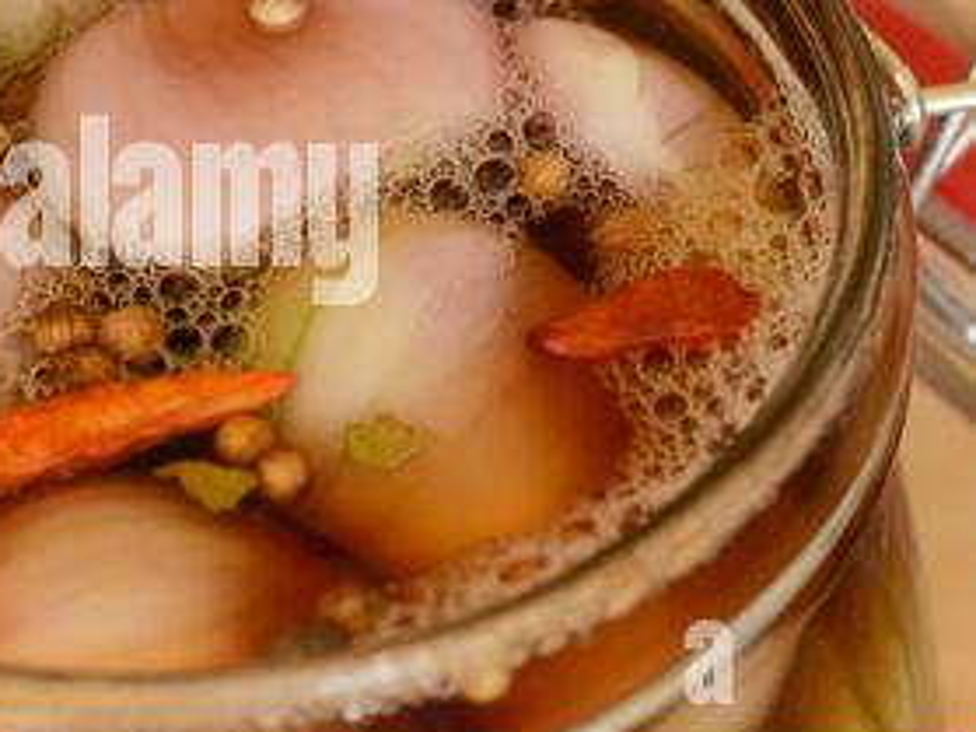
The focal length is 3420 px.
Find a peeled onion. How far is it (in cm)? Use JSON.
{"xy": [281, 75], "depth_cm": 23.1}
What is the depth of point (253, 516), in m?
0.22
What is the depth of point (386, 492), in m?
0.22
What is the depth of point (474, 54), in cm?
23.7
